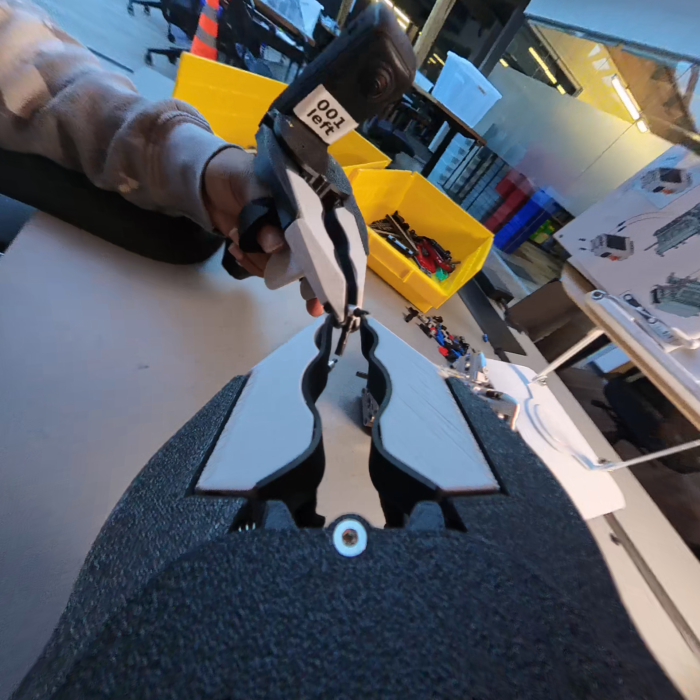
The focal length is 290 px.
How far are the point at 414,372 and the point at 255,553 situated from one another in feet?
0.22

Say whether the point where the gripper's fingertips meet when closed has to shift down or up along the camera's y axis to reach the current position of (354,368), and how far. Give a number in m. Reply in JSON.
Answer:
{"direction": "down", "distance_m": 0.034}

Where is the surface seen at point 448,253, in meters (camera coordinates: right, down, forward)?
(0.213, -0.209, 0.637)

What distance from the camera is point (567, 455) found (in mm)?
399

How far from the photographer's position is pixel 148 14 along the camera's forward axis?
2886 millimetres

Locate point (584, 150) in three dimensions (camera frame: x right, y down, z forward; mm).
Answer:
(2962, -2515, 3708)

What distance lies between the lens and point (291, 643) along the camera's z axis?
41 millimetres

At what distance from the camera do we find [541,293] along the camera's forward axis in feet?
6.71

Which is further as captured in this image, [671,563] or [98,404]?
[671,563]

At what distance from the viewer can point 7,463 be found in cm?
14.2

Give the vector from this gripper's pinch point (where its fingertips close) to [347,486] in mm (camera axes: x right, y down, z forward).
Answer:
(-2, 118, 69)

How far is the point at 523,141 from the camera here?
4.36 meters

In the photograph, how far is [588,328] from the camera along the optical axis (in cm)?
219.8

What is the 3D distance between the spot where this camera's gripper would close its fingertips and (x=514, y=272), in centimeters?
492.8

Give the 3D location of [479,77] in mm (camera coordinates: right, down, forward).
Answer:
(1198, -2516, 2708)

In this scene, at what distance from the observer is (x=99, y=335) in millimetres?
200

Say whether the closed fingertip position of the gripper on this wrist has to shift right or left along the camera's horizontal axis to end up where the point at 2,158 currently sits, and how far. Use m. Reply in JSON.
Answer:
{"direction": "left", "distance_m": 0.273}

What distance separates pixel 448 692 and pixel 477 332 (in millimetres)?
535

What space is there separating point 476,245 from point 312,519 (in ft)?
2.01

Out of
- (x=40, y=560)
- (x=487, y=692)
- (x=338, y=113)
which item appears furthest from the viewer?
(x=338, y=113)

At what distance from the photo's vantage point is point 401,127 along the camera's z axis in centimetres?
321.2

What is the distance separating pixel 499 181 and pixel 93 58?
19.126 ft

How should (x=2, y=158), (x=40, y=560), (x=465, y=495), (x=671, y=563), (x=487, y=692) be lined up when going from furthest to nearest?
(x=671, y=563)
(x=2, y=158)
(x=40, y=560)
(x=465, y=495)
(x=487, y=692)

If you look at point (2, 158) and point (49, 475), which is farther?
point (2, 158)

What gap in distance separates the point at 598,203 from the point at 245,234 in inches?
15.77

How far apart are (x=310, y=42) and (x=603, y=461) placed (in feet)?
9.72

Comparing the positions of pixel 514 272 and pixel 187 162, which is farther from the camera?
pixel 514 272
